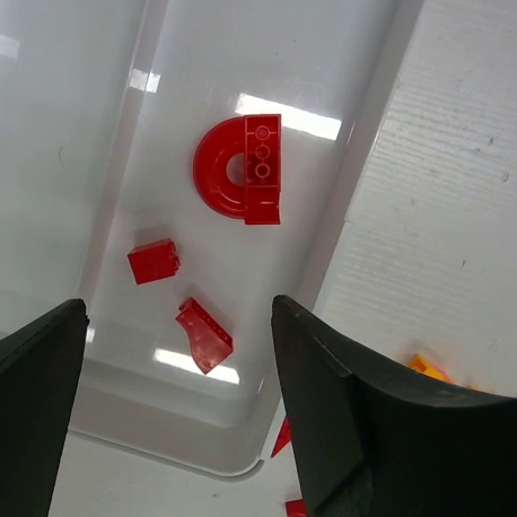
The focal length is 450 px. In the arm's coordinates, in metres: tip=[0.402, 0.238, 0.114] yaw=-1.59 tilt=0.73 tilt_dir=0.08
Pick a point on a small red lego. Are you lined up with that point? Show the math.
Small red lego: pixel (155, 262)
Going straight down, the gripper lands at: (198, 263)
Offset right in the picture ≈ -0.020 m
Offset up in the picture ≈ 0.003 m
Picture right, in the arm's axes = (cos(yaw), sin(yaw)) = (cos(-1.59), sin(-1.59)) = (-0.019, -1.000)
Picture up, in the arm's axes = (-sin(yaw), cos(yaw)) = (1.000, -0.019)
Move = offset right × picture right + offset up × picture up = -0.020 × (-0.019, -1.000) + 0.003 × (1.000, -0.019) = (0.003, 0.020) m
New position = tip + move = (0.402, 0.238) + (0.003, 0.020) = (0.405, 0.258) m
Distance to move = √(0.003² + 0.020²) = 0.02022 m
Lined up (within 0.02 m)? 0.02022 ≥ 0.02, so no
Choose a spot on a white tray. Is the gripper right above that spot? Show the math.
White tray: pixel (80, 122)
Going straight down, the gripper lands at: (198, 263)
Offset right in the picture ≈ -0.056 m
Offset up in the picture ≈ 0.070 m
Picture right, in the arm's axes = (cos(yaw), sin(yaw)) = (cos(-1.59), sin(-1.59)) = (-0.019, -1.000)
Picture up, in the arm's axes = (-sin(yaw), cos(yaw)) = (1.000, -0.019)
Move = offset right × picture right + offset up × picture up = -0.056 × (-0.019, -1.000) + 0.070 × (1.000, -0.019) = (0.071, 0.055) m
New position = tip + move = (0.402, 0.238) + (0.071, 0.055) = (0.473, 0.293) m
Distance to move = √(0.071² + 0.055²) = 0.090 m
Lined up (within 0.02 m)? 0.090 ≥ 0.02, so no
